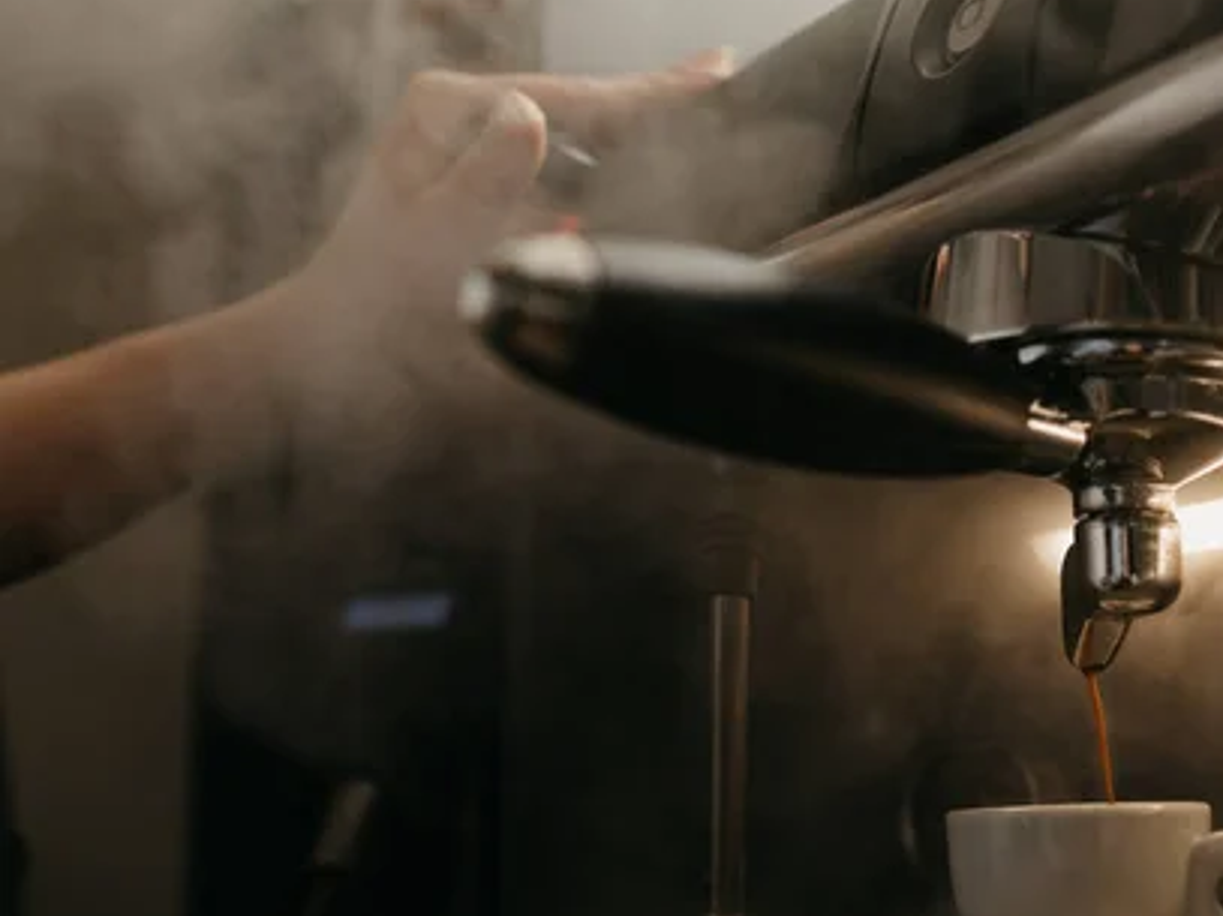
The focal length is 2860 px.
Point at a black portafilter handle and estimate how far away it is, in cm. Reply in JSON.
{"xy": [758, 361], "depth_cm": 52.3}
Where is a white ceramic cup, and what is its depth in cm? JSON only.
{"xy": [1107, 902], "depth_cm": 68.9}
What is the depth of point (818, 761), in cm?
89.1
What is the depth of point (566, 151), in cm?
77.3
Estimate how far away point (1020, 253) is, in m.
0.61
